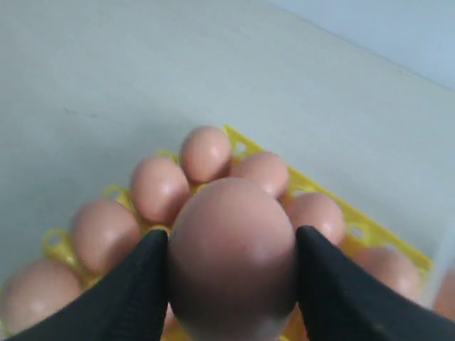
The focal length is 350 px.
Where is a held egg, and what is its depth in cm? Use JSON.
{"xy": [230, 212], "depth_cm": 10.1}
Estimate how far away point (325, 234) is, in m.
0.22
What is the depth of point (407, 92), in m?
0.43
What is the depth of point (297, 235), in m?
0.11
